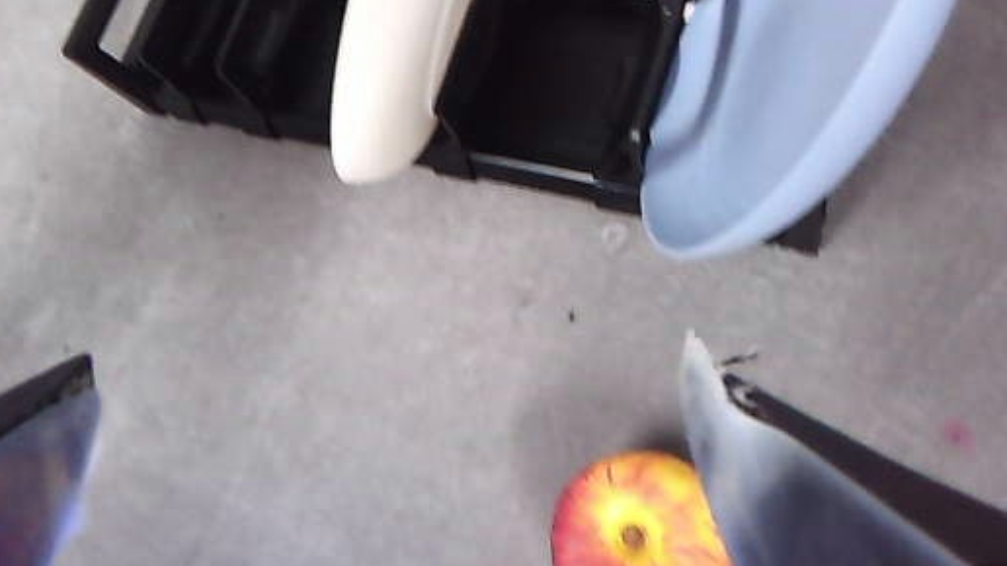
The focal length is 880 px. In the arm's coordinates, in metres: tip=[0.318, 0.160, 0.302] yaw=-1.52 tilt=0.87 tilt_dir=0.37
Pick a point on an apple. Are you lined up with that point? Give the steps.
Apple: at (641, 549)
Going straight down, the gripper lands at: (607, 530)
Gap right in the picture ≈ 0.012 m
Gap up in the picture ≈ -0.007 m
Picture right, in the arm's axes = (cos(yaw), sin(yaw)) = (cos(-1.52), sin(-1.52)) = (0.051, -0.999)
Picture up, in the arm's axes = (-sin(yaw), cos(yaw)) = (0.999, 0.051)
Move = gap right * picture right + gap up * picture up = 0.012 * (0.051, -0.999) + (-0.007) * (0.999, 0.051) = (-0.006, -0.012) m
Goal = tip + move = (0.318, 0.160) + (-0.006, -0.012) = (0.312, 0.148) m
Distance to move = sqrt((-0.006)^2 + (-0.012)^2) = 0.013 m
Lined up (within 0.02 m)? 0.013 < 0.02, so yes
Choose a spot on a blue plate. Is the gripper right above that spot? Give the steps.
Blue plate: at (822, 0)
Going straight down, the gripper lands at: (607, 530)
Gap right in the picture ≈ 0.106 m
Gap up in the picture ≈ 0.190 m
Picture right, in the arm's axes = (cos(yaw), sin(yaw)) = (cos(-1.52), sin(-1.52)) = (0.051, -0.999)
Picture up, in the arm's axes = (-sin(yaw), cos(yaw)) = (0.999, 0.051)
Move = gap right * picture right + gap up * picture up = 0.106 * (0.051, -0.999) + 0.190 * (0.999, 0.051) = (0.195, -0.096) m
Goal = tip + move = (0.318, 0.160) + (0.195, -0.096) = (0.513, 0.064) m
Distance to move = sqrt(0.195^2 + (-0.096)^2) = 0.217 m
Lined up (within 0.02 m)? 0.217 >= 0.02, so no
